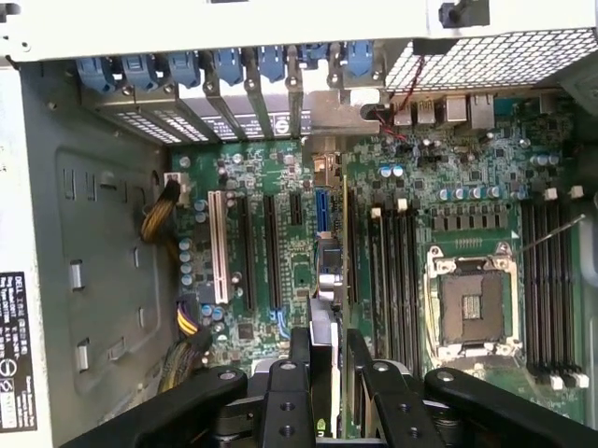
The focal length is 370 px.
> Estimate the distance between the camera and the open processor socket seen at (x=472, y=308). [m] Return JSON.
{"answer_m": 0.293}
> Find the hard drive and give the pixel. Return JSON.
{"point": null}
